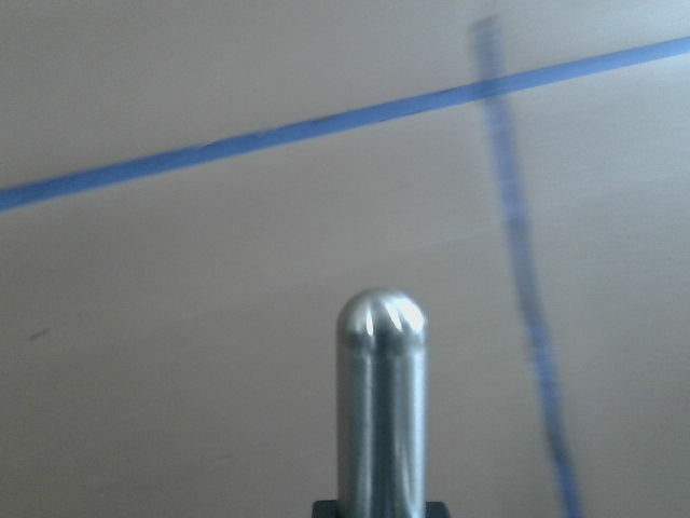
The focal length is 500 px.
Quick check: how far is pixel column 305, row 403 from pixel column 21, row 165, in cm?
About 18.9cm.

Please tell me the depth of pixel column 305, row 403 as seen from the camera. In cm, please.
About 27.9cm.

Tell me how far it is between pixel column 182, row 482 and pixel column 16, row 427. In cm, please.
About 8.6cm.

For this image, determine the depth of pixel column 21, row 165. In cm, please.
About 24.5cm.

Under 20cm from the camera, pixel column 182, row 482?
No.

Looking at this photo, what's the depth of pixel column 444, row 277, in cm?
About 29.6cm.

